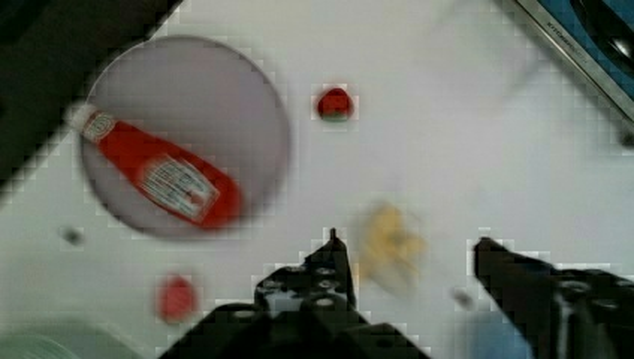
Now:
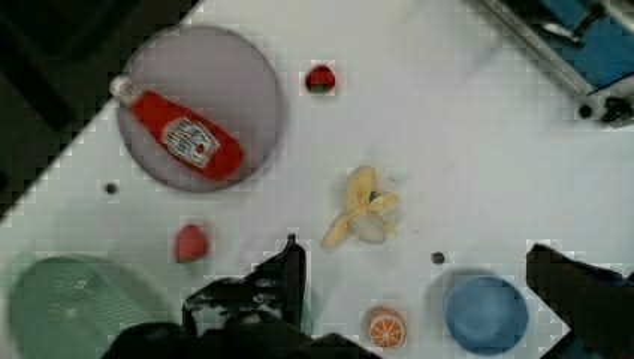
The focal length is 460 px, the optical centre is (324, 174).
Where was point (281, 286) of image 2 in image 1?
on the gripper
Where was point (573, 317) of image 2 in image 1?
on the gripper
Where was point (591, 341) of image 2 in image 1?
on the gripper
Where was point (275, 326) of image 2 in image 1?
on the gripper
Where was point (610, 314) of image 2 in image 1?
on the gripper
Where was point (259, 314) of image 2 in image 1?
on the gripper
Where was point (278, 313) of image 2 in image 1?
on the gripper
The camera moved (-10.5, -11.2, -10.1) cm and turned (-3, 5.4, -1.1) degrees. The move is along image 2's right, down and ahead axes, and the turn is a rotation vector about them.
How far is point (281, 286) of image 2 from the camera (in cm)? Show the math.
In image 1: it moves with the camera, so can't triangulate
Estimated depth: about 12.2 cm
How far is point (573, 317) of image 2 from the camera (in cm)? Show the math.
In image 1: it moves with the camera, so can't triangulate
Estimated depth: about 13.8 cm
